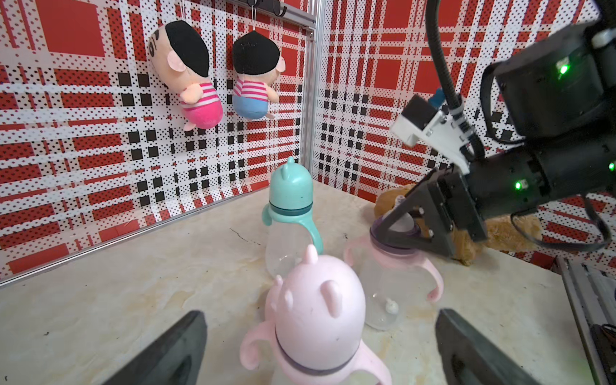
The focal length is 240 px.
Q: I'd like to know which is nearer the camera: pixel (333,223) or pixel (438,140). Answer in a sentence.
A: Pixel (438,140) is closer to the camera.
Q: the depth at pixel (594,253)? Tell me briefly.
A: Maybe 0.493 metres.
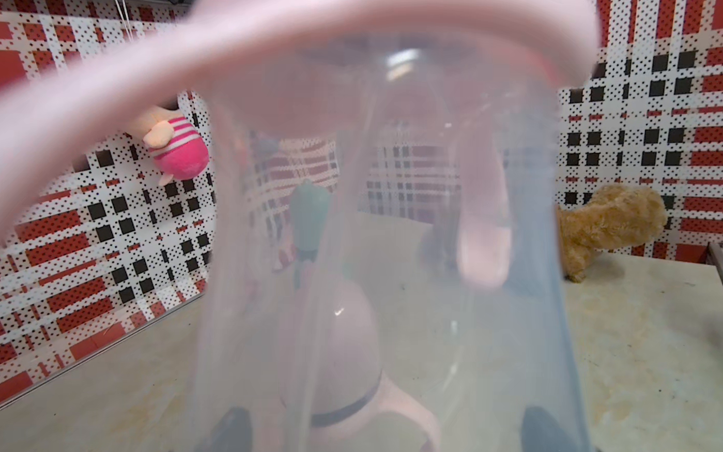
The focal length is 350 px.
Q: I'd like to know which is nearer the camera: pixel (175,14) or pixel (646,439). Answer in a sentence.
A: Pixel (646,439) is closer to the camera.
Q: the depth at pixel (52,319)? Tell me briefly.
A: Maybe 0.529 metres.
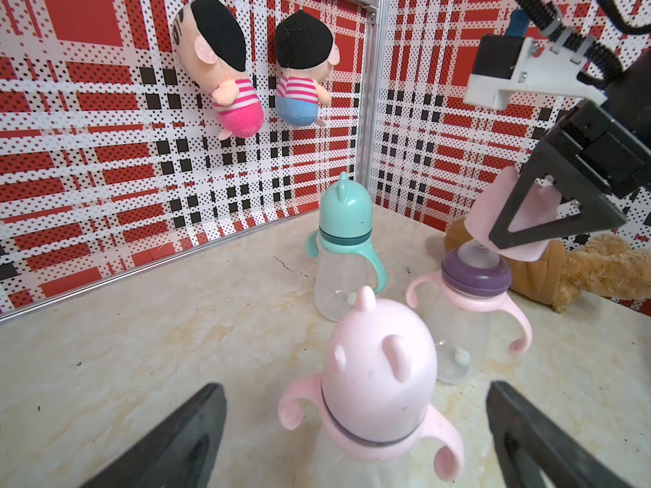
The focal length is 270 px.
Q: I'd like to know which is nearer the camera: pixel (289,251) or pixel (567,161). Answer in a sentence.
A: Pixel (567,161) is closer to the camera.
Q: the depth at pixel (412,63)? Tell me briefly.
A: Maybe 0.655 metres.
